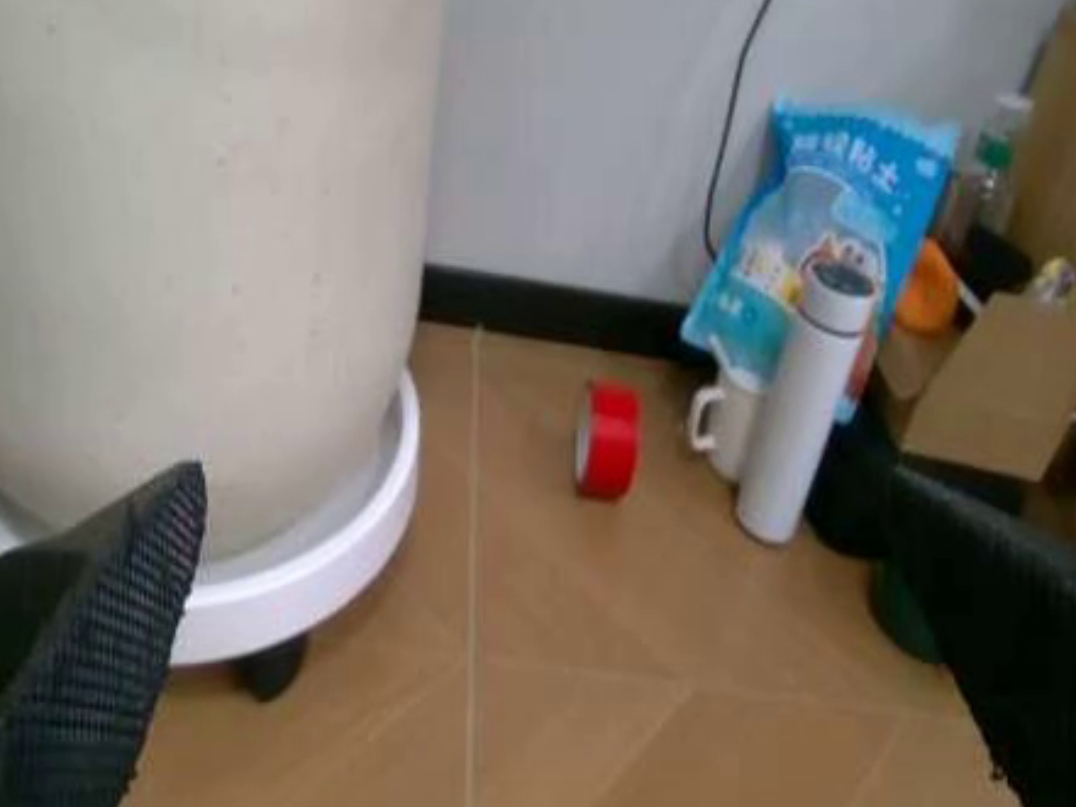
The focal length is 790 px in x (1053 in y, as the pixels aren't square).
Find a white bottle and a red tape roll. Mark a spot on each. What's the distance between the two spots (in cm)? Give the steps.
White bottle: at (799, 405), depth ≈ 78.6 cm
Red tape roll: at (611, 440), depth ≈ 81.8 cm
Gap across the image ≈ 18.3 cm
Depth gap = 81.8 - 78.6 = 3.2 cm
Straight-line distance = sqrt(gap across the image^2 + depth gap^2) = sqrt(18.3^2 + 3.2^2) = 18.6 cm
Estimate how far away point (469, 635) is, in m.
0.730
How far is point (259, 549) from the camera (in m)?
0.594
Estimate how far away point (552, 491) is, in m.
0.877
